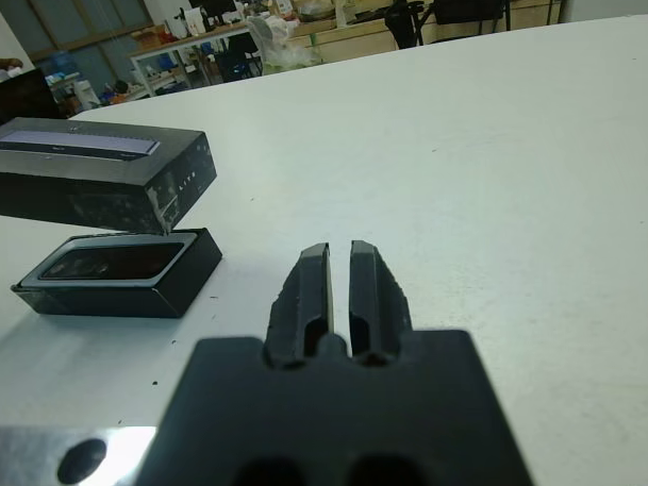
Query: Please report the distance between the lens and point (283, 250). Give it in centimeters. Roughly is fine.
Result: Approximately 19 centimeters
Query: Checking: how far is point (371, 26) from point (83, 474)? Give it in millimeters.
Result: Approximately 2611 millimeters
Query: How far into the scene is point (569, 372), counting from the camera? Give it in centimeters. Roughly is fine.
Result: Approximately 10 centimeters
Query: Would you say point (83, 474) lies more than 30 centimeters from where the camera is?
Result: No
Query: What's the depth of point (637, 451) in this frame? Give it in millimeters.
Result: Approximately 77 millimeters
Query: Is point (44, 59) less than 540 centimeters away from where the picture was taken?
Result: Yes
